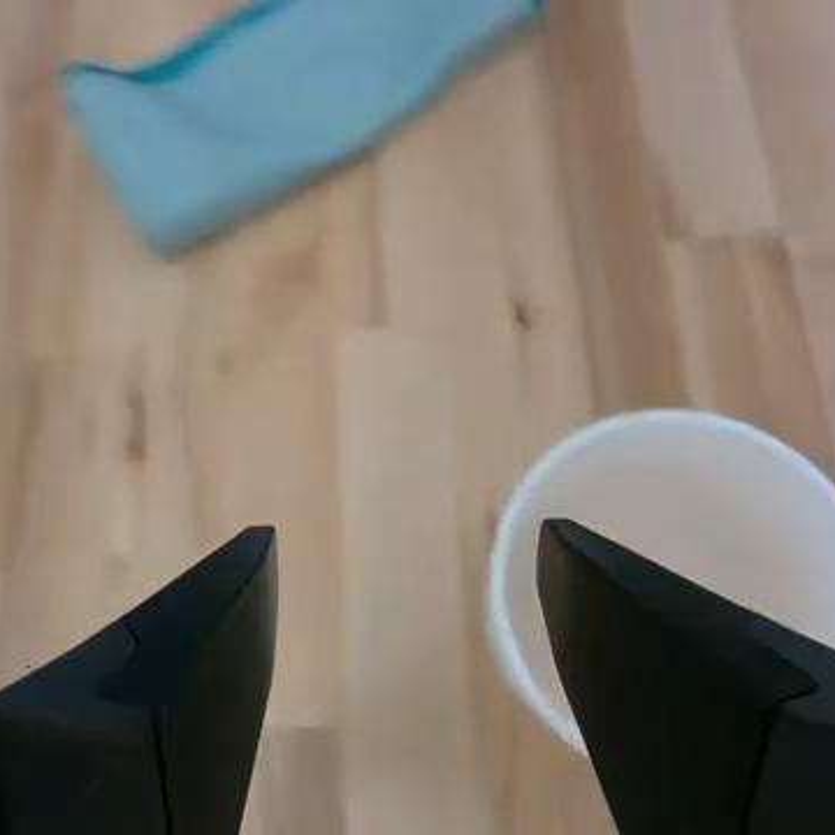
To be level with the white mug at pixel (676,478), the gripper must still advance 72 mm.
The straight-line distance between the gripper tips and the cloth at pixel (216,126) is 267 mm.
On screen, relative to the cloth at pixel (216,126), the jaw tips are lower.
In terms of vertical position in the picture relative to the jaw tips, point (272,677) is further down.
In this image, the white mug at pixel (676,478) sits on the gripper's right.
